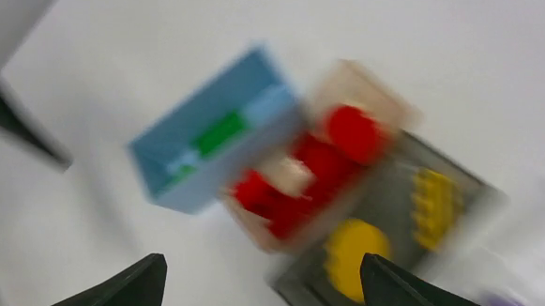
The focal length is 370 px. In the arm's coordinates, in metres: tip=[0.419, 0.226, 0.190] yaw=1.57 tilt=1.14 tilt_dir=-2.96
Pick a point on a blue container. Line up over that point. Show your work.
Blue container: at (249, 88)
Going straight down, the gripper lands at: (340, 281)
Offset right in the picture ~ -0.080 m
Offset up in the picture ~ 0.192 m
Picture right, in the arm's axes = (cos(yaw), sin(yaw)) = (cos(1.57), sin(1.57)) = (0.001, 1.000)
Picture up, in the arm's axes = (-sin(yaw), cos(yaw)) = (-1.000, 0.001)
Move = offset right * picture right + offset up * picture up = -0.080 * (0.001, 1.000) + 0.192 * (-1.000, 0.001) = (-0.192, -0.080) m
Target = tip + move = (0.419, 0.226) + (-0.192, -0.080) = (0.227, 0.146) m
Distance to move = sqrt((-0.192)**2 + (-0.080)**2) = 0.208 m
Lined up before the move (within 0.02 m)? 0.208 >= 0.02, so no
